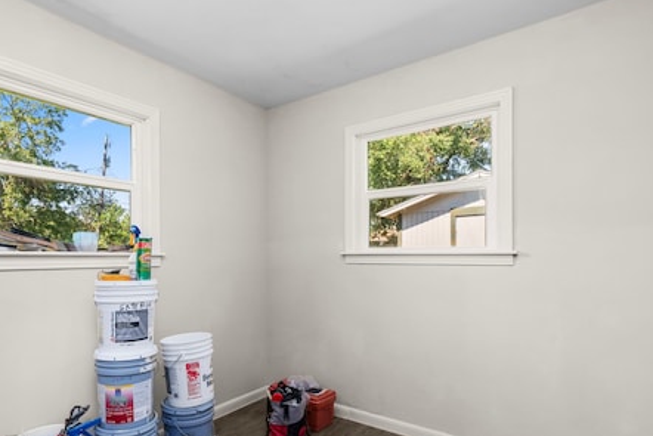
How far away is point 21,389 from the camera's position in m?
1.85

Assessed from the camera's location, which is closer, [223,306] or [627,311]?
[627,311]

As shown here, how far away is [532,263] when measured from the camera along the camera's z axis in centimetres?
249

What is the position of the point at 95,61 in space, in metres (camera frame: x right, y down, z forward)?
(-1.46, -0.97, 2.39)

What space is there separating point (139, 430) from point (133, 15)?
2.34m

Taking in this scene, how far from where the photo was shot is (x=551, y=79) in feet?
8.33

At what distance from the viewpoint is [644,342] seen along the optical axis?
86.3 inches

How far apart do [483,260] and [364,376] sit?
4.10 ft

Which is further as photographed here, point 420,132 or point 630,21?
point 420,132

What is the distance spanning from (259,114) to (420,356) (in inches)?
98.7

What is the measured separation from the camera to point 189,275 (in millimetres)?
2872

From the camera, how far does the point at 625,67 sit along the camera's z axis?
2.36 metres

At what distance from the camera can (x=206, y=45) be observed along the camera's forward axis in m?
2.64

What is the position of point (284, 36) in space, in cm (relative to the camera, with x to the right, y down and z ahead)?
(-29, -115, 259)

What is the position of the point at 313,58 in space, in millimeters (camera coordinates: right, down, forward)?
(-112, -1111, 2881)

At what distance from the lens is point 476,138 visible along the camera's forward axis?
284 cm

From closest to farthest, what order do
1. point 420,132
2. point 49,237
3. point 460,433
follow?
point 49,237
point 460,433
point 420,132

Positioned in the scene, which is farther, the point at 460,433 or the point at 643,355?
the point at 460,433

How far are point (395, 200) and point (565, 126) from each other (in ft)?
3.73

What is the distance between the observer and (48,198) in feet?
7.11

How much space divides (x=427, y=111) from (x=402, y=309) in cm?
142

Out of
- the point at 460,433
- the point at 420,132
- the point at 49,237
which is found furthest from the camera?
the point at 420,132

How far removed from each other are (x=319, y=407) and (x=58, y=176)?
7.70 ft
